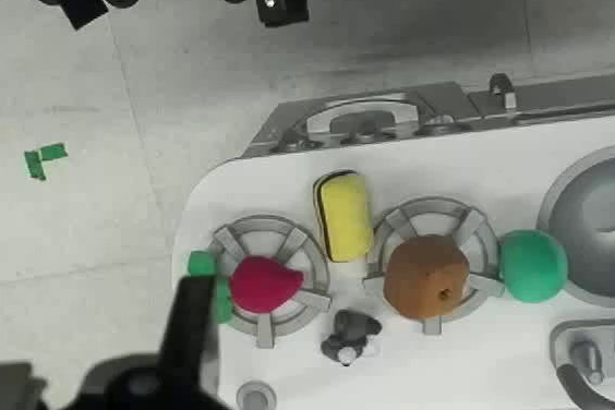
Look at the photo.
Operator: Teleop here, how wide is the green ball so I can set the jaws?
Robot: 2.7 inches
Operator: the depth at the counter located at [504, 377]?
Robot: 33.5 inches
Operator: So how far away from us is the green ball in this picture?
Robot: 29.4 inches
